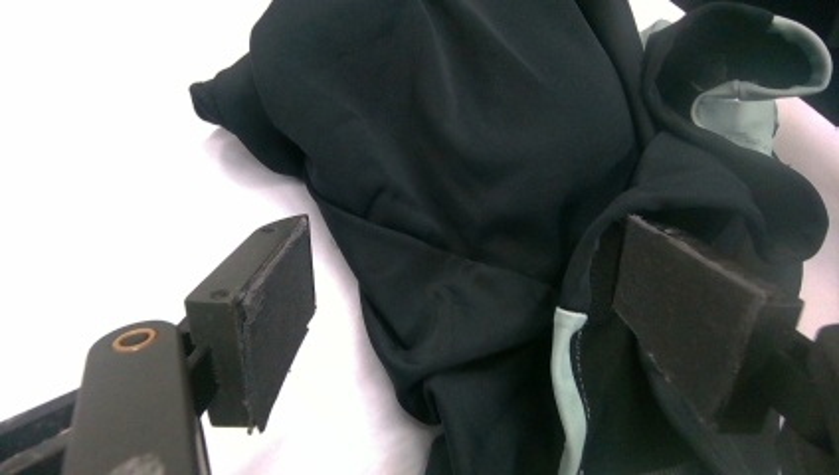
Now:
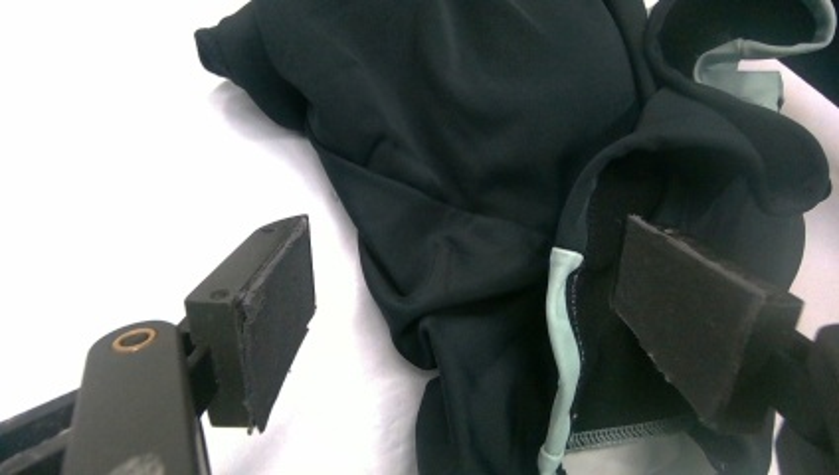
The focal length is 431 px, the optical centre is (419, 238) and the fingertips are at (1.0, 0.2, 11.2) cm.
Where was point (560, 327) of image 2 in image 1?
[566, 389]
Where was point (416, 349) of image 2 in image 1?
[421, 405]
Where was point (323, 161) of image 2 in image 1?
[322, 210]
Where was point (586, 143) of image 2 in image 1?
[588, 192]
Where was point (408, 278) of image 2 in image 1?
[411, 330]
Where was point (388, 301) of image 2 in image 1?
[393, 361]
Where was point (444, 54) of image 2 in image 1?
[442, 104]
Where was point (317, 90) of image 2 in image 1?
[315, 143]
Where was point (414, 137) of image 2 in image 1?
[414, 187]
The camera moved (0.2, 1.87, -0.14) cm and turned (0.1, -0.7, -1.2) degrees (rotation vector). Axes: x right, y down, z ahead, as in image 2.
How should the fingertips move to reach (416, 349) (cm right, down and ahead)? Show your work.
Match in image 1: (421, 405)
Lens distortion: small
With the camera's turn undone = (421, 405) rotated by (-0.1, 0.7, 1.2) degrees = (423, 406)
Disparity in y = 406 - 349 = 57 px
Pixels from centre = 406 - 238 = 168 px
Depth = (focal length · move down - pixels from centre · move ahead) / disparity = (431 · 1.87 - 168 · (-0.14)) / 57 = (805.97 - (-23.52)) / 57 = 829.49 / 57 = 14.6 cm
Right of the camera = (x - centre x) · depth / focal length = (416 - 419) · 14.6 / 431 = -0.1 cm
Down from the camera = (y - centre y) · depth / focal length = (349 - 238) · 14.6 / 431 = 3.8 cm
Offset = (right, down, depth) - fingertips = (-0.1, 3.8, 14.6) - (1.0, 0.2, 11.2) = (-1.1, 3.6, 3.4) cm
Is that point where the fingertips would close? no
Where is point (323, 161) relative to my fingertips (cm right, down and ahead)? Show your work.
Match in image 1: (322, 210)
Lens distortion: small
With the camera's turn undone = (322, 210) rotated by (-0.1, 0.7, 1.2) degrees = (328, 209)
Disparity in y = 209 - 161 = 48 px
Pixels from centre = 209 - 238 = -29 px
Depth = (focal length · move down - pixels from centre · move ahead) / disparity = (431 · 1.87 - (-29) · (-0.14)) / 48 = (805.97 - 4.06) / 48 = 801.91 / 48 = 16.7 cm
Right of the camera = (x - centre x) · depth / focal length = (323 - 419) · 16.7 / 431 = -3.7 cm
Down from the camera = (y - centre y) · depth / focal length = (161 - 238) · 16.7 / 431 = -3.0 cm
Offset = (right, down, depth) - fingertips = (-3.7, -3.0, 16.7) - (1.0, 0.2, 11.2) = (-4.7, -3.2, 5.5) cm
Is that point where the fingertips would close? no
